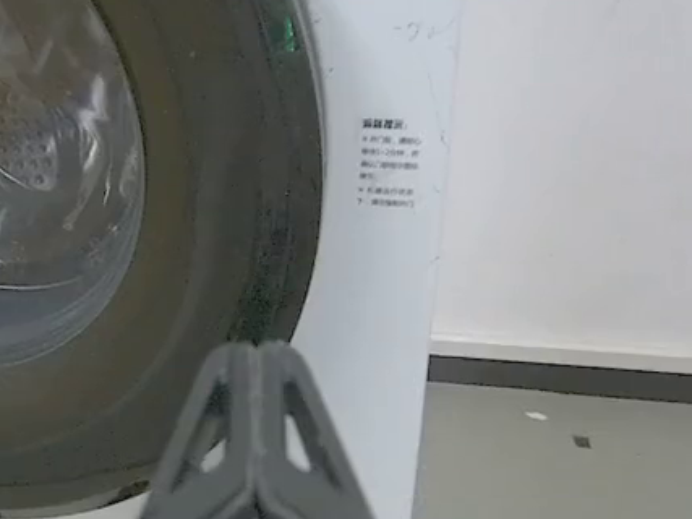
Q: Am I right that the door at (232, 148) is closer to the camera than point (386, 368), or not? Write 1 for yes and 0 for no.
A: 1
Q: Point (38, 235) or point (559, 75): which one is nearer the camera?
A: That's point (38, 235).
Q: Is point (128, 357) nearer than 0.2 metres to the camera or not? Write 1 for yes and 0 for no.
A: 0
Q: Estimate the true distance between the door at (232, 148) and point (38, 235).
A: Around 0.186 metres.
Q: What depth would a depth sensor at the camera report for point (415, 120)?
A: Somewhere near 0.404 metres.
